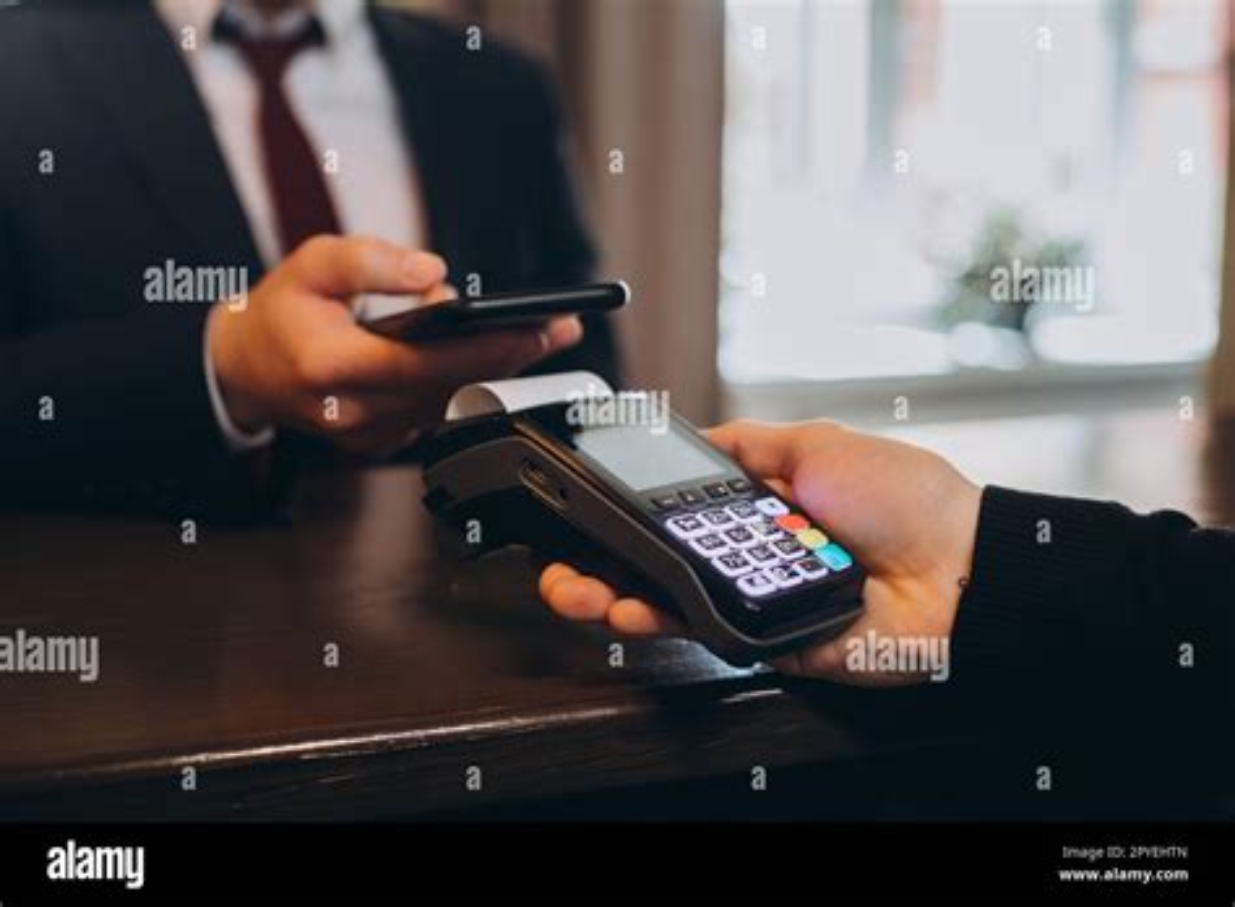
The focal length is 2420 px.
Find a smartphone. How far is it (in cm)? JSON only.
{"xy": [485, 311], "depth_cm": 100.7}
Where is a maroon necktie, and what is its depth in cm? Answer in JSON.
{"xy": [285, 131], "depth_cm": 168.6}
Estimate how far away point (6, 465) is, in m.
1.186
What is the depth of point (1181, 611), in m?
0.910
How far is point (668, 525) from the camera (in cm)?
87.4
